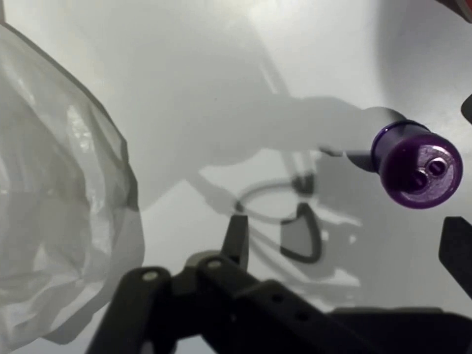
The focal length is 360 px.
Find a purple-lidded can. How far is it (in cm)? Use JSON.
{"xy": [417, 160], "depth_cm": 20.2}
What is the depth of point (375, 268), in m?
0.291
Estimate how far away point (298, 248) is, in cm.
29.3
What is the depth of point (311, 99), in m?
0.257
